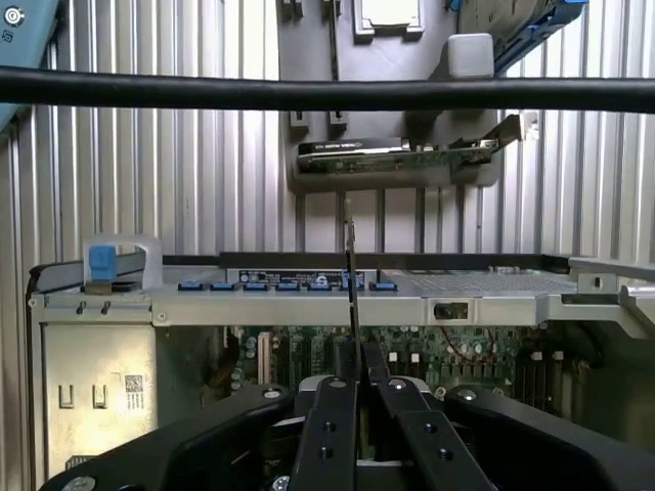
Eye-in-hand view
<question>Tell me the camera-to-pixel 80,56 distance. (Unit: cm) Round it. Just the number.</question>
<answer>39</answer>
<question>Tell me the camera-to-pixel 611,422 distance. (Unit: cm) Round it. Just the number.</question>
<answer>32</answer>
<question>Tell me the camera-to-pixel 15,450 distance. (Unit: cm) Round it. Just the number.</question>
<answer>39</answer>
